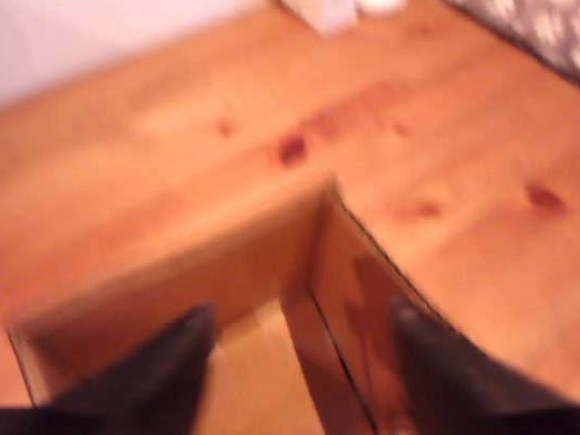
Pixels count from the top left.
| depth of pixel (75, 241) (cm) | 40 |
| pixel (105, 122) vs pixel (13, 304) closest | pixel (13, 304) |
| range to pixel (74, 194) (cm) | 43 |
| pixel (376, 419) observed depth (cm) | 32 |
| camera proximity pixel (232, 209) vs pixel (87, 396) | pixel (87, 396) |
